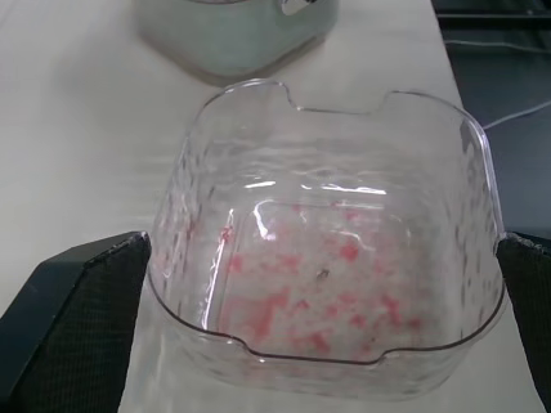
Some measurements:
Prompt: the depth at the spot at (92,88)? Answer in millimeters.
Response: approx. 393 mm

Prompt: the depth at the spot at (299,385)? Answer in millimeters.
Response: approx. 248 mm

Prompt: the depth at the spot at (125,201)? Answer in millimeters.
Response: approx. 321 mm

Prompt: the depth at the spot at (294,21)? Answer in millimeters.
Response: approx. 379 mm

Prompt: the depth at the spot at (3,23)? Answer in millimeters.
Response: approx. 455 mm

Prompt: the depth at the spot at (269,315)? Answer in millimeters.
Response: approx. 272 mm

Prompt: Estimate how far the spot at (269,315) lies from the spot at (294,21) in the physical scene. Answer in millimeters.
Response: approx. 225 mm

